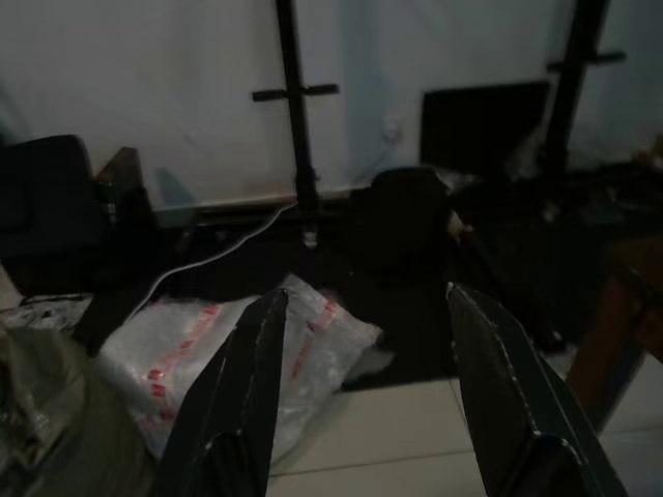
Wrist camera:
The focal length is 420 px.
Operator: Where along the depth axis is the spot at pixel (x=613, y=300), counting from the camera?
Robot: 43.2 centimeters
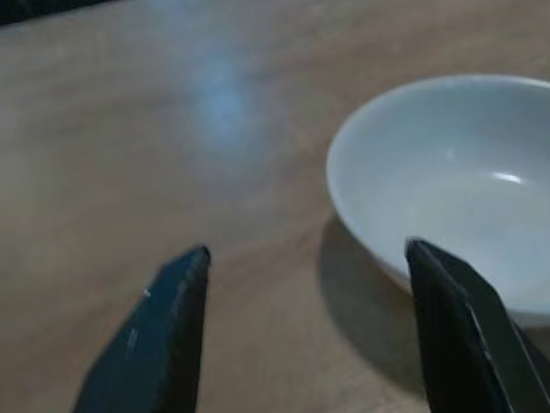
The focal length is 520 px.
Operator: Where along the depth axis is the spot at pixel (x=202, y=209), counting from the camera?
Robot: 28.0 centimeters
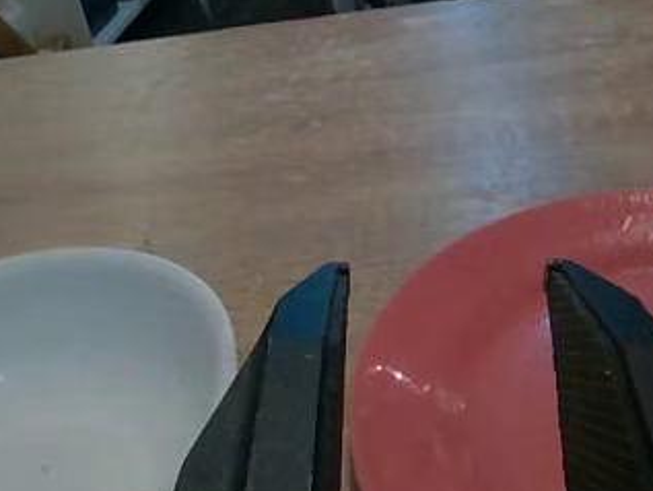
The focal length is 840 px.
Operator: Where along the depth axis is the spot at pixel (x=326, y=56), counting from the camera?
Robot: 52.1 centimeters
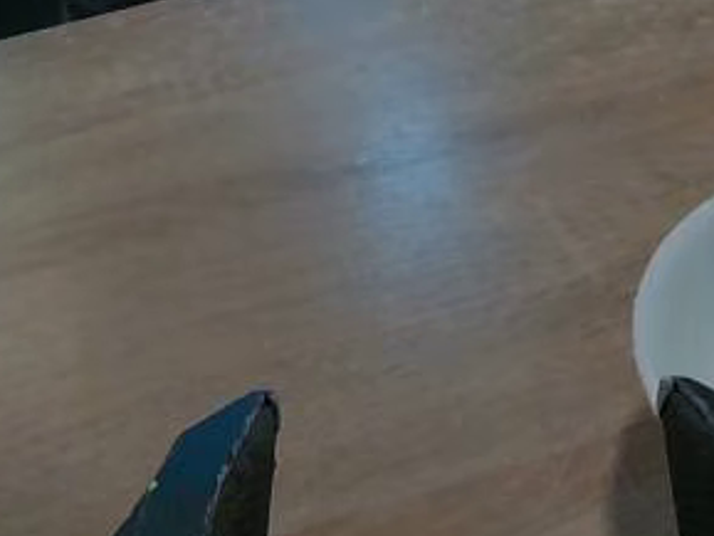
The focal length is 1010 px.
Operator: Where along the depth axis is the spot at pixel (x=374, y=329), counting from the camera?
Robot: 31.0 centimeters
